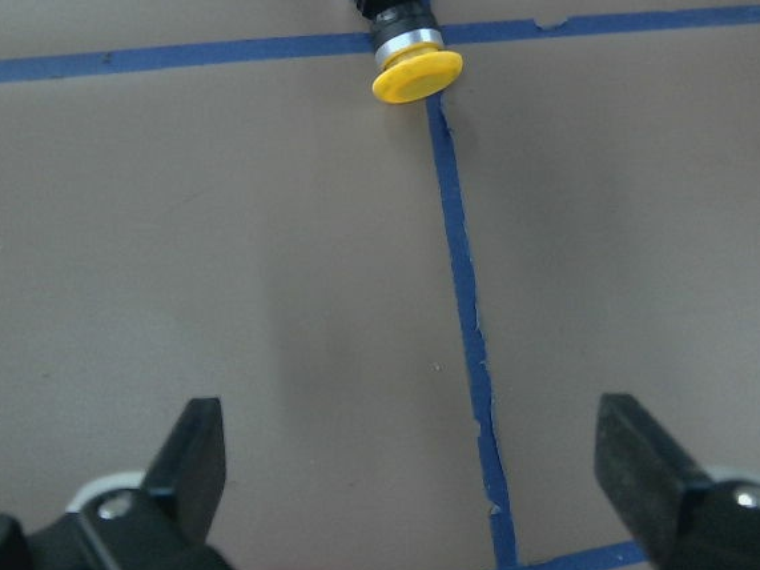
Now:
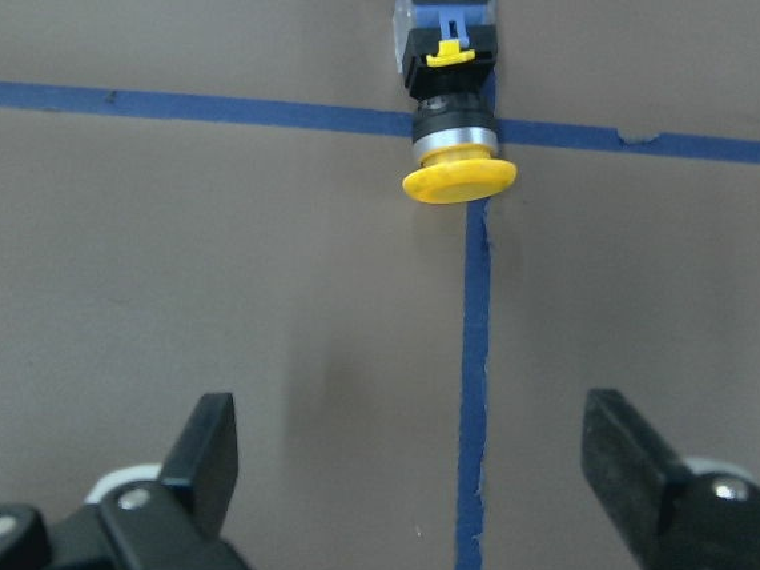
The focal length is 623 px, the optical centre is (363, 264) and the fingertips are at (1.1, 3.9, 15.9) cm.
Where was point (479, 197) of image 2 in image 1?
[435, 91]
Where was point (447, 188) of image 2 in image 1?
[411, 82]
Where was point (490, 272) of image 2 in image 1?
[454, 152]
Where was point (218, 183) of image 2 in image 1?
[215, 118]
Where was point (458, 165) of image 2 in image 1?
[416, 60]
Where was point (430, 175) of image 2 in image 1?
[395, 72]
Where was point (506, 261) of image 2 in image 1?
[466, 141]
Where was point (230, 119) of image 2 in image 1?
[214, 61]
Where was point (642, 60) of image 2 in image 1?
out of view
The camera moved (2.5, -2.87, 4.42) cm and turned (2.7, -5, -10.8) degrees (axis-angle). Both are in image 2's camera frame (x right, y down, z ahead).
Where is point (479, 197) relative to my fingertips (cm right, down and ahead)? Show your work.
Match in image 1: (435, 91)
Lens distortion: small
Corrected for the turn = (435, 91) rotated by (-2.7, 5, 10.8) degrees = (518, 141)
Disparity in y = 141 - 197 = -56 px
Pixels from centre = 141 - 264 = -123 px
Depth = (focal length * move down - pixels from centre * move ahead) / disparity = (623 * (-2.87) - (-123) * 4.42) / (-56) = (-1788.01 - (-543.66)) / (-56) = -1244.35 / (-56) = 22.2 cm
Right of the camera = (x - centre x) * depth / focal length = (479 - 363) * 22.2 / 623 = 4.1 cm
Down from the camera = (y - centre y) * depth / focal length = (197 - 264) * 22.2 / 623 = -2.4 cm
From the fingertips = (right, down, depth) - fingertips = (4.1, -2.4, 22.2) - (1.1, 3.9, 15.9) = (3.0, -6.3, 6.3) cm
Would the fingertips close on that exact spot? no
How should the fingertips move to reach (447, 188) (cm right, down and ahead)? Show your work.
Match in image 1: (411, 82)
Lens distortion: small
Corrected for the turn = (411, 82) rotated by (-2.7, 5, 10.8) degrees = (496, 128)
Disparity in y = 128 - 188 = -60 px
Pixels from centre = 128 - 264 = -136 px
Depth = (focal length * move down - pixels from centre * move ahead) / disparity = (623 * (-2.87) - (-136) * 4.42) / (-60) = (-1788.01 - (-601.12)) / (-60) = -1186.89 / (-60) = 19.8 cm
Right of the camera = (x - centre x) * depth / focal length = (447 - 363) * 19.8 / 623 = 2.7 cm
Down from the camera = (y - centre y) * depth / focal length = (188 - 264) * 19.8 / 623 = -2.4 cm
From the fingertips = (right, down, depth) - fingertips = (2.7, -2.4, 19.8) - (1.1, 3.9, 15.9) = (1.6, -6.3, 3.9) cm
Would the fingertips close on that exact spot? no
